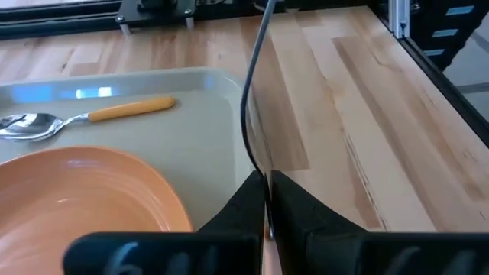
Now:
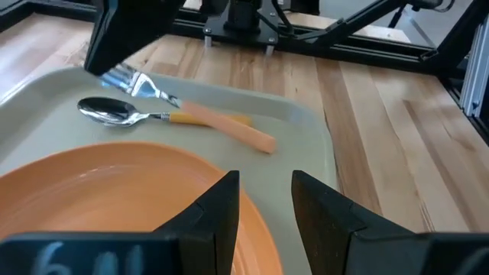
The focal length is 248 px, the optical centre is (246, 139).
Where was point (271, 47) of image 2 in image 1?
[190, 19]
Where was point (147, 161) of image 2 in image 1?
[63, 164]
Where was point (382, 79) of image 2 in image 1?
[310, 22]
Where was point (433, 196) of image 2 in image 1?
[358, 127]
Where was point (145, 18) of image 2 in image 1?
moved
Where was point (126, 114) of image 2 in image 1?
[47, 126]
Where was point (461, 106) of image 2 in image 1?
[391, 30]
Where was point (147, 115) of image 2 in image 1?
[68, 121]
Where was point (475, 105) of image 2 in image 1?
[403, 25]
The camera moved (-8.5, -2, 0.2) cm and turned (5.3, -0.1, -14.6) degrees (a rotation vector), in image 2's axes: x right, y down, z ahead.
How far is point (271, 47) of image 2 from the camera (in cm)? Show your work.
Same point in image 1: (190, 19)
Lens distortion: small
Without the rotation = (190, 19) rotated by (-5.3, 0.1, 14.6) degrees = (221, 36)
Shift in x = 221 - 271 = -50 px
Pixels from centre = 221 - 246 = -25 px
Depth = (focal length * move right - pixels from centre * move ahead) / shift = (248 * (-8.5) - (-25) * 0.2) / (-50) = (-2108 - (-5)) / (-50) = -2103 / (-50) = 42.1 cm
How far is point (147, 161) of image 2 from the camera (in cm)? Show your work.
Same point in image 1: (63, 164)
Lens distortion: small
Without the rotation = (63, 164) rotated by (-5.3, 0.1, 14.6) degrees = (59, 140)
Shift in x = 59 - 147 = -88 px
Pixels from centre = 59 - 246 = -187 px
Depth = (focal length * move right - pixels from centre * move ahead) / shift = (248 * (-8.5) - (-187) * 0.2) / (-88) = (-2108 - (-37.4)) / (-88) = -2070.6 / (-88) = 23.5 cm
